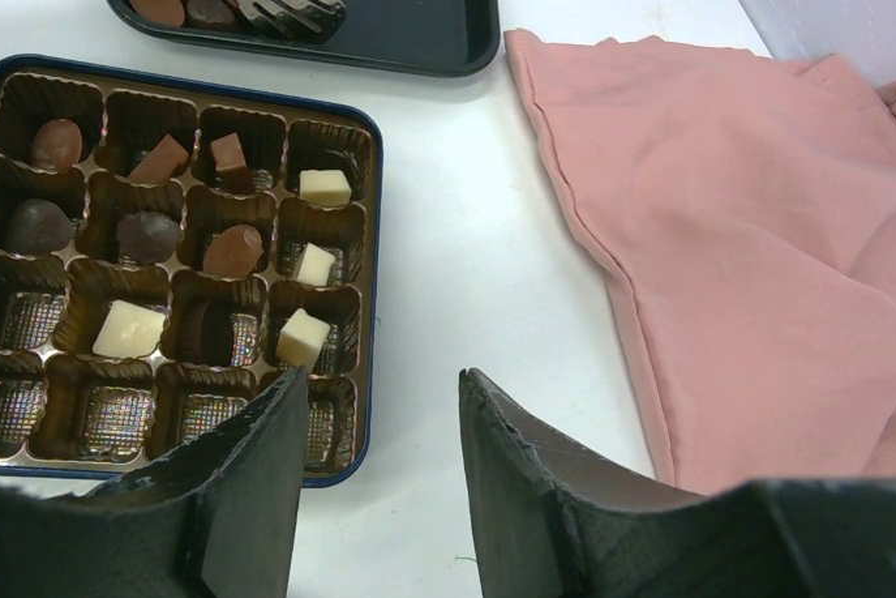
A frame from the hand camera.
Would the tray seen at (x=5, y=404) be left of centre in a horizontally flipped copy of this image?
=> No.
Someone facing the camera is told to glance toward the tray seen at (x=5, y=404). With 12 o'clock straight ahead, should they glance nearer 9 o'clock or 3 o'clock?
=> 3 o'clock.
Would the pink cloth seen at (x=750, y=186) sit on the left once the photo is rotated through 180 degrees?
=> Yes.
